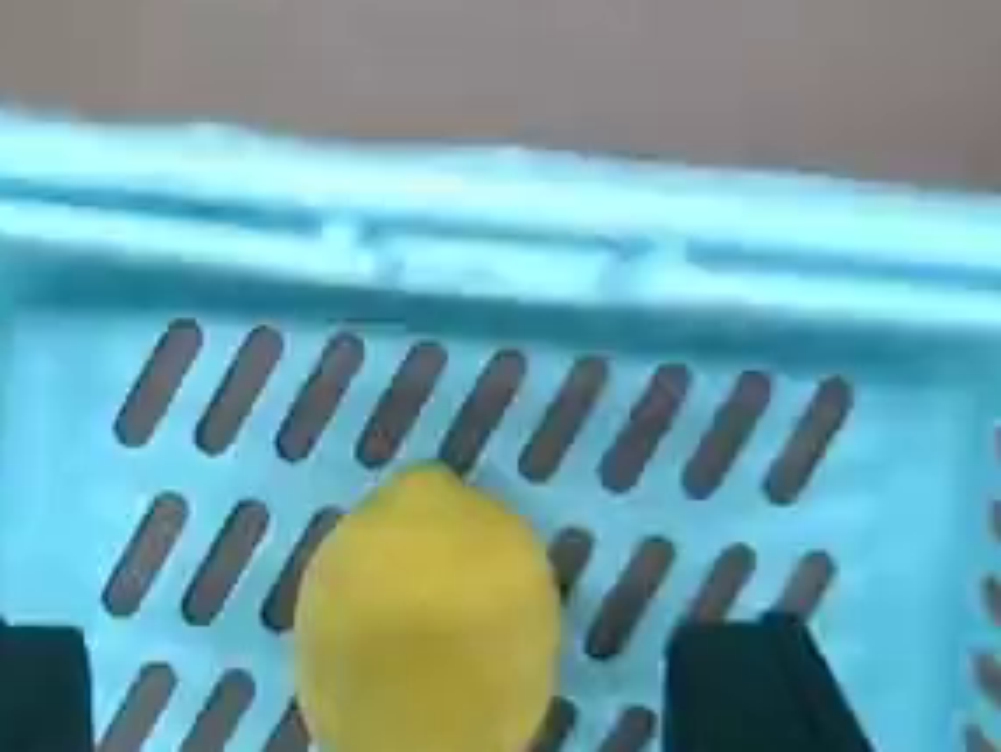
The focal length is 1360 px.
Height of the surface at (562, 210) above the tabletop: 17.8 cm
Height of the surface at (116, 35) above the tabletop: 0.0 cm
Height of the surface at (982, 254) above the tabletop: 17.8 cm
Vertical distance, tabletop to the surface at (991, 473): 2.2 cm
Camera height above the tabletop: 36.1 cm
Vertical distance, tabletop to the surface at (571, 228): 17.7 cm
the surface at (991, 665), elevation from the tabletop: 3.3 cm
